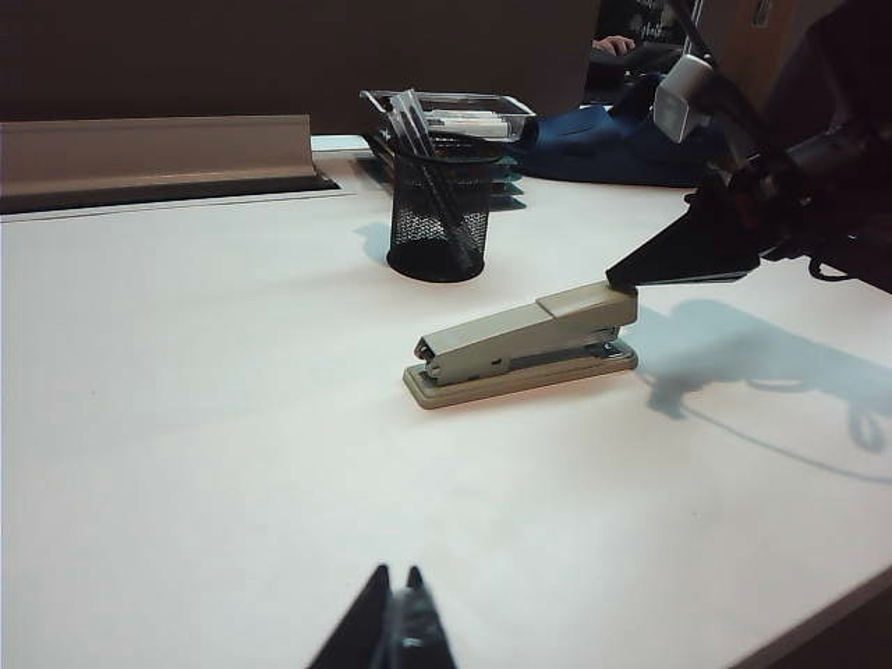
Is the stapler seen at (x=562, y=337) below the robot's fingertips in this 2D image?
No
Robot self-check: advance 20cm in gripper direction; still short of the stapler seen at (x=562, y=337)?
Yes
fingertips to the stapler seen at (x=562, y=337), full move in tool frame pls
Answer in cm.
7.1 to the right, then 11.1 down, then 27.7 forward
